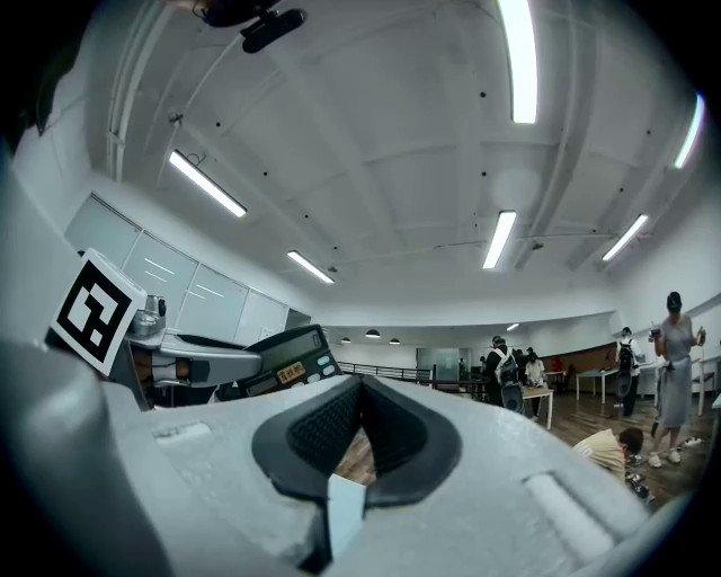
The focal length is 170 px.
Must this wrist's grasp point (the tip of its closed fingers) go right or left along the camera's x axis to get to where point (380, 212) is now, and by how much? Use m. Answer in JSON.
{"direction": "right", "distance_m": 0.315}

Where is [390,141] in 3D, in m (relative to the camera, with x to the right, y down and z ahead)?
(0.344, -1.861, 1.690)

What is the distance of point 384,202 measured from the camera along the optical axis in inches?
102.13

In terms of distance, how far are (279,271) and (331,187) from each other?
7.681 ft

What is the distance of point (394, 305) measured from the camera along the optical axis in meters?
4.055

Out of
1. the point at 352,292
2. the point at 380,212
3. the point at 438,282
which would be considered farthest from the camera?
the point at 352,292

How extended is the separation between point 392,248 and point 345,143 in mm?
2263

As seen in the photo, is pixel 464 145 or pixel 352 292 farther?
pixel 352 292

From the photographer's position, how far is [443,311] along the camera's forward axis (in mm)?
3566

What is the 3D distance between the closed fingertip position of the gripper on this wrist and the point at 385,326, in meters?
3.959

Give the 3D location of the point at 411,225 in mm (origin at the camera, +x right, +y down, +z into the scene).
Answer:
(907, -1207, 2953)

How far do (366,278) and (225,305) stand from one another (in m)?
3.375

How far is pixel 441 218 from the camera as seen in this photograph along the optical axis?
2660 mm

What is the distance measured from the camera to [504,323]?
9.611 feet

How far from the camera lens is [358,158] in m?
1.954

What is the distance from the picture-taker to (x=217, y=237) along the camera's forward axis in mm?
2494

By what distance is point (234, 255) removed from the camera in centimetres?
281.5

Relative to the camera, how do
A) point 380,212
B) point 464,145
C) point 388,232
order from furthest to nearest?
point 388,232, point 380,212, point 464,145

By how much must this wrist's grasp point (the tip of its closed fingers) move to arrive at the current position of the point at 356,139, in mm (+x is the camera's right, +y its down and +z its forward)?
(-69, -1963, 1603)

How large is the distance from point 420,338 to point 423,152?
5.855 m

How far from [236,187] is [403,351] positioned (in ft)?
22.776

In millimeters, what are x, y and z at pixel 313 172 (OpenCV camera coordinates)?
(-728, -1766, 2183)

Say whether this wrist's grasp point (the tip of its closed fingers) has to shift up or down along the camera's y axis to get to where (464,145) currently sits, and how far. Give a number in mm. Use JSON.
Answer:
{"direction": "up", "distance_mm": 1831}

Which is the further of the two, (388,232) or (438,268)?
(438,268)

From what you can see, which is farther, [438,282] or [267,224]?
[438,282]

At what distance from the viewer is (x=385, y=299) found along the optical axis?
13.820 feet

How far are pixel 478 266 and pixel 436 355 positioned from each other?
4389mm
